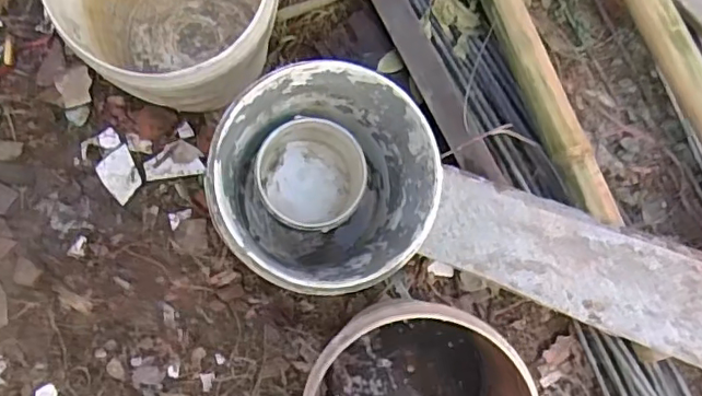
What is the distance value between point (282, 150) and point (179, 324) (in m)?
0.37

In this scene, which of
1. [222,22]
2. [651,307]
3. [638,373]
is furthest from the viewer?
[222,22]

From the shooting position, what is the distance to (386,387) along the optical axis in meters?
0.86

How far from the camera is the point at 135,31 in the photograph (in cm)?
121.3

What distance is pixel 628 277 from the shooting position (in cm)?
100.8

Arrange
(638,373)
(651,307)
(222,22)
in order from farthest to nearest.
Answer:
1. (222,22)
2. (638,373)
3. (651,307)

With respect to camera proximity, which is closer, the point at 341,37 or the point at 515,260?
the point at 515,260

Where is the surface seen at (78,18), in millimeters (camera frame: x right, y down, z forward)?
(-419, -276, 978)

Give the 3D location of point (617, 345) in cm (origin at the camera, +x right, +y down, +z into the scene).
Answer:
(46.7, 25.8, 111.8)

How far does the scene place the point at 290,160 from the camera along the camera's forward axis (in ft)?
3.92

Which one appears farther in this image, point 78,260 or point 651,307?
point 78,260

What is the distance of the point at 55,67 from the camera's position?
3.965 ft

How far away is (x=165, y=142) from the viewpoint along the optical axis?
1212mm

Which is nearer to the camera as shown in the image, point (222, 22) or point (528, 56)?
point (528, 56)

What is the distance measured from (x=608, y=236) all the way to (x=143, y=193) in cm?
82.2

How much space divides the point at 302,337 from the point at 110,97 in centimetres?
57.6

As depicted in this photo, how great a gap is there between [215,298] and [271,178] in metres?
0.24

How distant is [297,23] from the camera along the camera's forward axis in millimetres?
1226

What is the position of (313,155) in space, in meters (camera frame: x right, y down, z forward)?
(-0.071, -0.079, 1.197)

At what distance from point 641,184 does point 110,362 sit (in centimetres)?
103.0

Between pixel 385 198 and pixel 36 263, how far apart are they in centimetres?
64.7

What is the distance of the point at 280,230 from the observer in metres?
1.19

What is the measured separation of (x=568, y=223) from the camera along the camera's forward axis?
1.03 m
